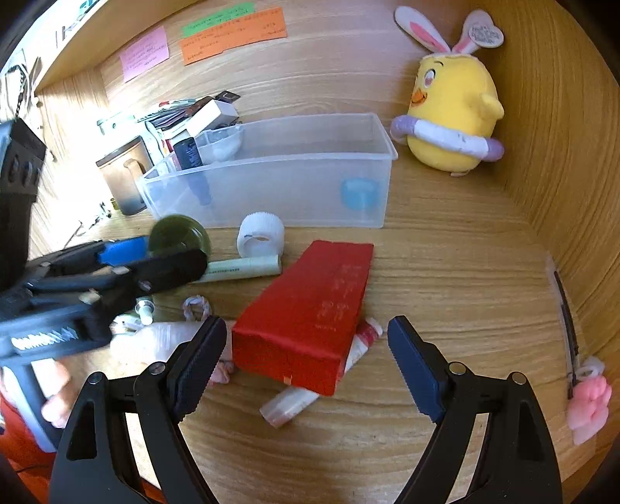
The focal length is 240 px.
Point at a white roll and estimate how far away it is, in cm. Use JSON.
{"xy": [261, 232], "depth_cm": 17.6}
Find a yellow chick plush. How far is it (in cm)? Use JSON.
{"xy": [455, 107], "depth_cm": 19.2}
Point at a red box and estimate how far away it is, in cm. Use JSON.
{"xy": [293, 336], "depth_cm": 10.1}
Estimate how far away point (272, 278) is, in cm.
18.7
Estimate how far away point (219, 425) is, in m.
0.108
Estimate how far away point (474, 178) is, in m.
0.266
